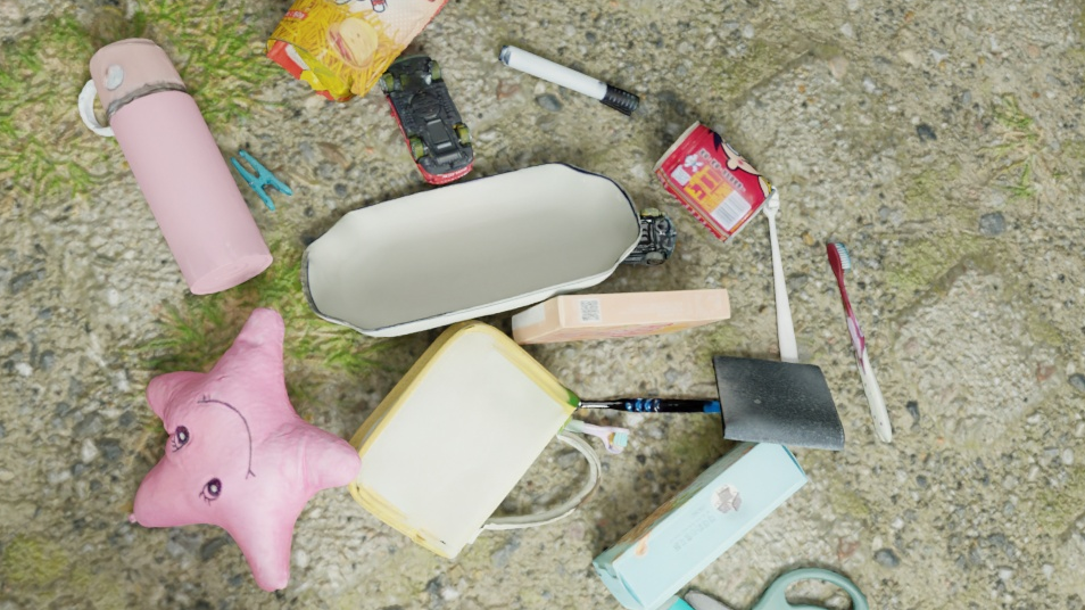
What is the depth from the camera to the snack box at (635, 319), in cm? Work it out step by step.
Edge pixels: (511, 322), (729, 307)
Real span across the view ≈ 17.5 cm
Apparent span = √((729 - 511)² + (322 - 307)²) = 219 px
Focal length ≈ 1040 px
Distance = focal length · real span / apparent span = 1040 · 17.5 / 219 = 83.1 cm
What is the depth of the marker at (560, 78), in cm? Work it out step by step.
Edge pixels: (499, 52), (638, 107)
Real span across the view ≈ 13.3 cm
Apparent span = √((638 - 499)² + (107 - 52)²) = 149 px
Distance = focal length · real span / apparent span = 1040 · 13.3 / 149 = 92.8 cm
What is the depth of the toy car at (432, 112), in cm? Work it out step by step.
Edge pixels: (401, 58), (456, 180)
Real span across the view ≈ 11.2 cm
Apparent span = √((456 - 401)² + (180 - 58)²) = 134 px
Distance = focal length · real span / apparent span = 1040 · 11.2 / 134 = 86.9 cm
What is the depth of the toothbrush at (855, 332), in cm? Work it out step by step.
Edge pixels: (834, 242), (884, 442)
Real span across the view ≈ 18.7 cm
Apparent span = √((884 - 834)² + (442 - 242)²) = 206 px
Distance = focal length · real span / apparent span = 1040 · 18.7 / 206 = 94.4 cm
